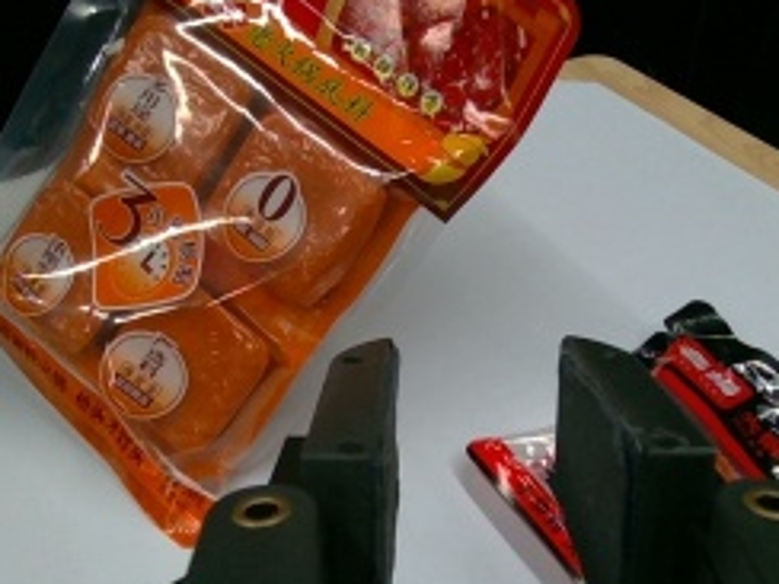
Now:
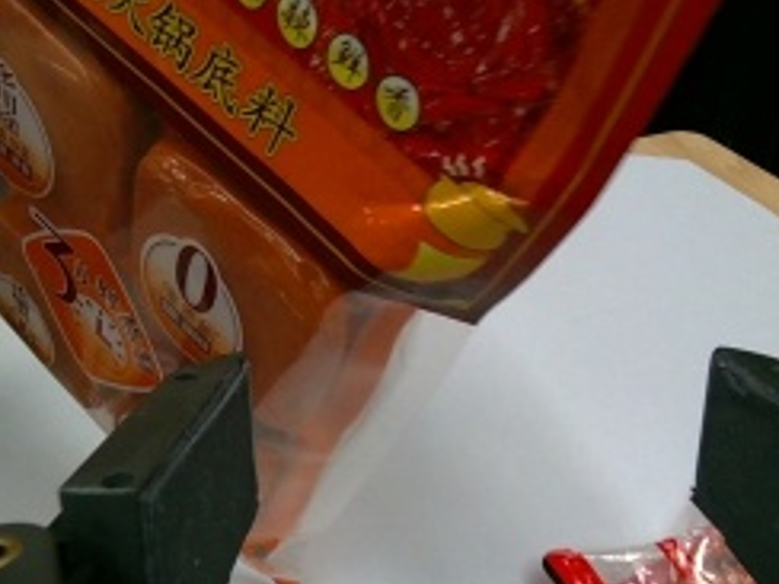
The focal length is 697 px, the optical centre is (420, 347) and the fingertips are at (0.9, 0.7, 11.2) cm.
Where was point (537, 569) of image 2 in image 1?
[462, 455]
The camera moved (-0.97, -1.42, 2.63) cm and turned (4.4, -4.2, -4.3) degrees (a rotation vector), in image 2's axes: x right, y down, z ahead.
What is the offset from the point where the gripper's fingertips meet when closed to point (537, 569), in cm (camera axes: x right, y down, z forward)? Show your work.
In image 1: (462, 455)
Lens distortion: small
Corrected for the turn = (462, 455) rotated by (-4.4, 4.2, 4.3) degrees = (504, 516)
Shift in y = 516 - 569 = -53 px
Pixels from centre = 516 - 347 = 169 px
Depth = (focal length * move down - pixels from centre * move ahead) / shift = (697 * (-1.42) - 169 * 2.63) / (-53) = (-989.74 - 444.47) / (-53) = -1434.21 / (-53) = 27.1 cm
Right of the camera = (x - centre x) * depth / focal length = (537 - 420) * 27.1 / 697 = 4.5 cm
Down from the camera = (y - centre y) * depth / focal length = (569 - 347) * 27.1 / 697 = 8.6 cm
From the fingertips = (right, down, depth) - fingertips = (4.5, 8.6, 27.1) - (0.9, 0.7, 11.2) = (3.6, 7.9, 15.9) cm
Between the fingers? no
